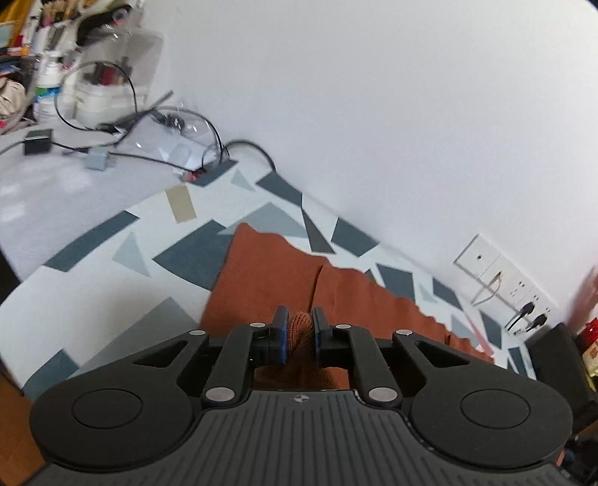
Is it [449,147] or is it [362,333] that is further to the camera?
[449,147]

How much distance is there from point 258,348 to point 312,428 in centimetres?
5.3

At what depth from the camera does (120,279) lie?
0.266 metres

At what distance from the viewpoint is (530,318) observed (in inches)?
22.75

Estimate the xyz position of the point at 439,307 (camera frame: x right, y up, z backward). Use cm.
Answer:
(29.0, -12.2, -52.7)

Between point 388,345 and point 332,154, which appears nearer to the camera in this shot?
point 388,345

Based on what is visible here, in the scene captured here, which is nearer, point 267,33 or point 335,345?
point 335,345

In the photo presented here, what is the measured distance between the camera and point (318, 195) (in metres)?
0.608

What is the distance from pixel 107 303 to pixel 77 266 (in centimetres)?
5.9

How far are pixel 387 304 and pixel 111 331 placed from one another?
38.0cm

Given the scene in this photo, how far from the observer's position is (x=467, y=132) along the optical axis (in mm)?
445

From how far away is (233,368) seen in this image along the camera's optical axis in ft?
0.239

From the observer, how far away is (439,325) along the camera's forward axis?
43.5 centimetres

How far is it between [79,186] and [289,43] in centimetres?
46.7

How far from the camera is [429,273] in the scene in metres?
0.619

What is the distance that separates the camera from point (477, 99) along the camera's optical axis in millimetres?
403

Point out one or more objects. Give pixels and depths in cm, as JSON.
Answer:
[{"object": "table", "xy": [93, 284], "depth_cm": 24.1}, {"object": "rust-brown sweater", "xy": [269, 277], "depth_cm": 36.6}]

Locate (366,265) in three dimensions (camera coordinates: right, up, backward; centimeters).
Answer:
(12.2, -3.1, -51.0)
